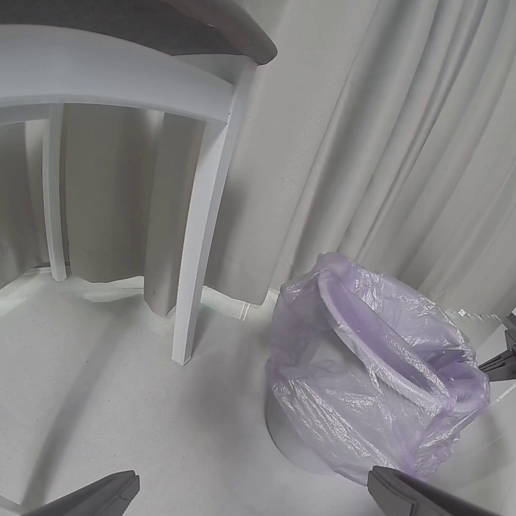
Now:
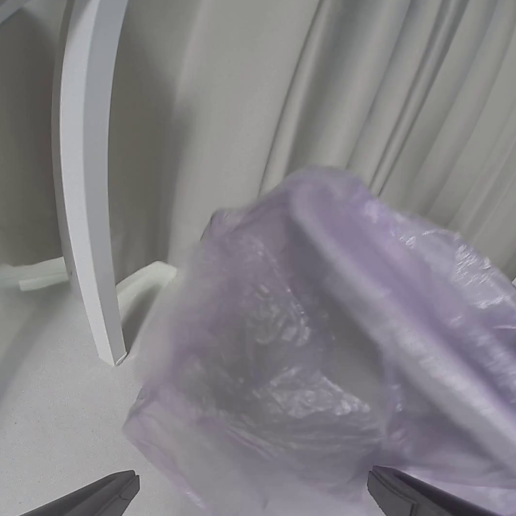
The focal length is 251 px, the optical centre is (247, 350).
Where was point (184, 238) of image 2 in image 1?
[231, 274]
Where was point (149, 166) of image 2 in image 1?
hidden
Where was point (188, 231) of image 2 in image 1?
[235, 269]
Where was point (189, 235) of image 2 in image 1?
[235, 272]
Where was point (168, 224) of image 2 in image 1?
[219, 262]
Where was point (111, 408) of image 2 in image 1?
[183, 392]
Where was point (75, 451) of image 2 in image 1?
[159, 419]
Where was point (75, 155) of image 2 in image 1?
[197, 231]
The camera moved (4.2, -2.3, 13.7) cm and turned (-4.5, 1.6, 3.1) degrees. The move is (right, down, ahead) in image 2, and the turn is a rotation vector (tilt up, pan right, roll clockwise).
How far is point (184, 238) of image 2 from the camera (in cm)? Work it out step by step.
Match in image 1: (231, 274)
Lens distortion: too large to triangulate
Depth by eye ≈ 37.6 cm
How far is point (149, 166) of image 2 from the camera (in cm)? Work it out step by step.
Match in image 1: hidden, so can't triangulate
Depth by eye ≈ 28.2 cm
